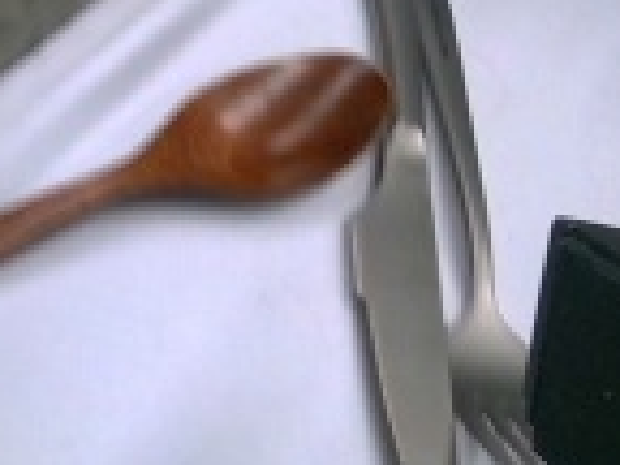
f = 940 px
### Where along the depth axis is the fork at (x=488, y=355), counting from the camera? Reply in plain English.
About 232 millimetres from the camera.

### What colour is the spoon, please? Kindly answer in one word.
Brown

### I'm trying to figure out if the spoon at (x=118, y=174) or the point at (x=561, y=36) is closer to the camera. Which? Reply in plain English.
The spoon at (x=118, y=174).

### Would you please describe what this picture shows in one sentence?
A brown spoon, a metal knife and a metal fork lie on a white surface, with a dark gripper part visible at the right edge.

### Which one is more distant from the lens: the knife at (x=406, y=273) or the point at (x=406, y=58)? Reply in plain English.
The point at (x=406, y=58) lies farther out.

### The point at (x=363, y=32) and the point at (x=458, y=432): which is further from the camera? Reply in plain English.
The point at (x=363, y=32) is more distant.

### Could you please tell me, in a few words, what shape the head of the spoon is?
A rounded oval

